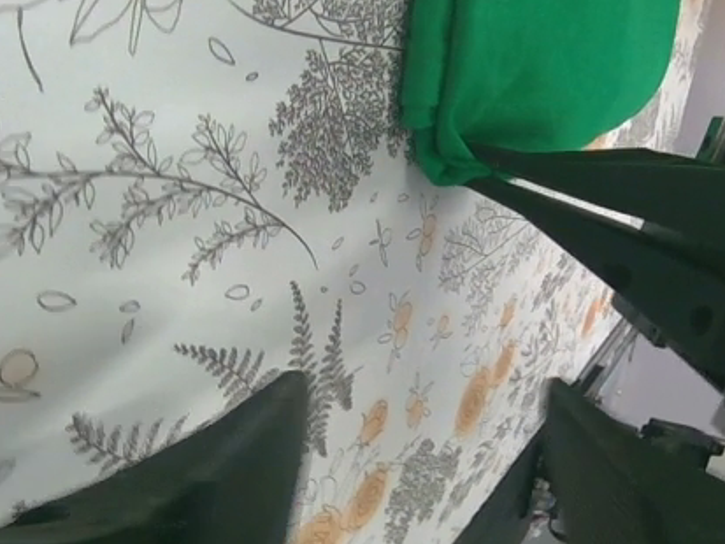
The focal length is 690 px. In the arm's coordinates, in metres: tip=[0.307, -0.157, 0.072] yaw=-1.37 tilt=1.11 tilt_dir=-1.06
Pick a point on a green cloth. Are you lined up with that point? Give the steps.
Green cloth: pixel (543, 13)
Spot straight below the gripper: (215, 314)
Error right in the picture ≈ 0.145 m
Error up in the picture ≈ 0.048 m
Picture right, in the arm's axes = (cos(yaw), sin(yaw)) = (cos(-1.37), sin(-1.37)) = (0.199, -0.980)
Picture up, in the arm's axes = (-sin(yaw), cos(yaw)) = (0.980, 0.199)
Move = error right · picture right + error up · picture up = 0.145 · (0.199, -0.980) + 0.048 · (0.980, 0.199) = (0.076, -0.133) m
New position = tip + move = (0.307, -0.157) + (0.076, -0.133) = (0.383, -0.290) m
Distance to move = √(0.076² + (-0.133)²) = 0.153 m
Lined up (within 0.02 m)? 0.153 ≥ 0.02, so no
